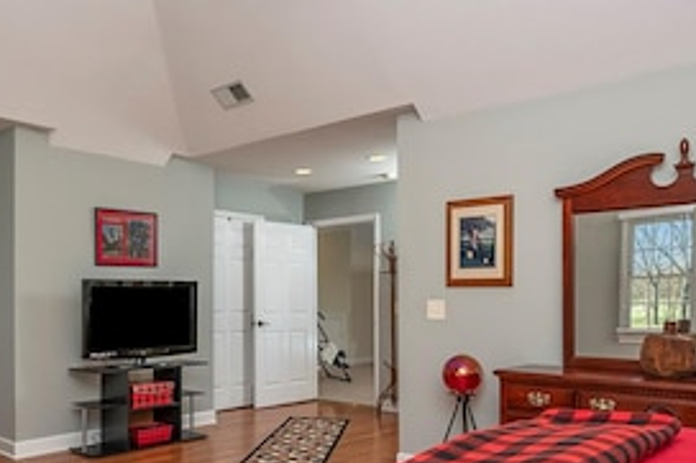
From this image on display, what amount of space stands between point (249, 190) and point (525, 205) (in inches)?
152

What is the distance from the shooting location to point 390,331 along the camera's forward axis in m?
7.34

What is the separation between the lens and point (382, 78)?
14.3 feet

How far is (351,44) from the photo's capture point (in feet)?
13.8

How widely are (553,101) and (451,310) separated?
1419mm

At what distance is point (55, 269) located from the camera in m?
4.96

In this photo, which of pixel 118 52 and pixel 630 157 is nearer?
pixel 630 157

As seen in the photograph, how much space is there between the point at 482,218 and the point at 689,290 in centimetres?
124

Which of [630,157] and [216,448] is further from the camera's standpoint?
[216,448]

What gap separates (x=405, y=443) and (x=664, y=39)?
9.41ft

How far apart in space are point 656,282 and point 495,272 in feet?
2.98

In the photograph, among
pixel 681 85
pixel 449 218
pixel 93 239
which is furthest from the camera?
pixel 93 239

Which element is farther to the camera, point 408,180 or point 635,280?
point 408,180

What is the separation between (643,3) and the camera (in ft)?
11.4

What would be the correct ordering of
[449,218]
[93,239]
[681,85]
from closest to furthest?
[681,85]
[449,218]
[93,239]

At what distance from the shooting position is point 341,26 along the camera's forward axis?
13.5ft

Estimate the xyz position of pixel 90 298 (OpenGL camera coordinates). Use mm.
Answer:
(-1992, -526, -4854)

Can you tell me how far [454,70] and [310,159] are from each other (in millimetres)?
2323

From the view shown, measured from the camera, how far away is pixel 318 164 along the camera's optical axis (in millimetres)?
6467

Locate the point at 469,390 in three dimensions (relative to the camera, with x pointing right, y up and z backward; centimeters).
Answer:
(72, -99, -403)

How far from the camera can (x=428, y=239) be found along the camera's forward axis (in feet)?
14.8

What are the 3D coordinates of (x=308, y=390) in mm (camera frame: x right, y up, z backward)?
(-486, -1834, -7312)

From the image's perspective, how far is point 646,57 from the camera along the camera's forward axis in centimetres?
372
